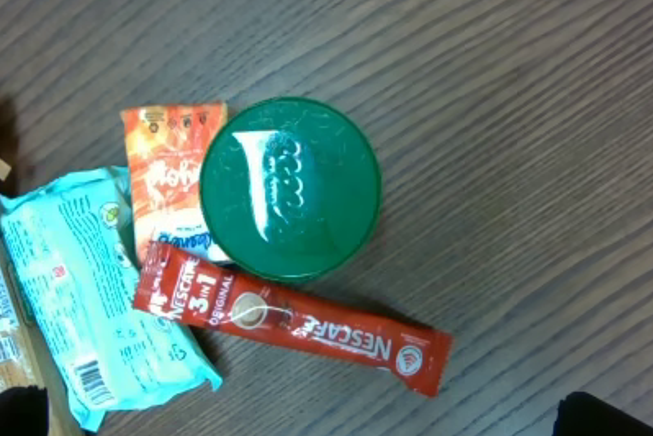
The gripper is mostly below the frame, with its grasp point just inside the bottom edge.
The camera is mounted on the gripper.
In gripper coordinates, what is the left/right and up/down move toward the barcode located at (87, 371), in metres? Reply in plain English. Aligning the claw with the barcode located at (87, 371) in gripper coordinates takes 0.108 metres to the left and 0.105 metres down.
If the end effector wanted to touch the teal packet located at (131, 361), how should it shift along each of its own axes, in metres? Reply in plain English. Using the gripper's own axes, the move from the fingertips to the teal packet located at (131, 361) is 0.085 metres to the left, 0.099 metres down and 0.136 metres forward.
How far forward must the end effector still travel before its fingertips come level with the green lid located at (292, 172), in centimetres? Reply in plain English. The forward offset of the green lid located at (292, 172) from the gripper's fingertips along the gripper's axis is 10.6 centimetres.
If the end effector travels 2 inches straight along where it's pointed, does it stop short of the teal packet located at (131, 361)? Yes.
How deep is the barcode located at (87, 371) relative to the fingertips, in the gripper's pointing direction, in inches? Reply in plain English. In the pointing direction, the distance still to close between the jaws and the barcode located at (87, 371) is 5.3 inches.
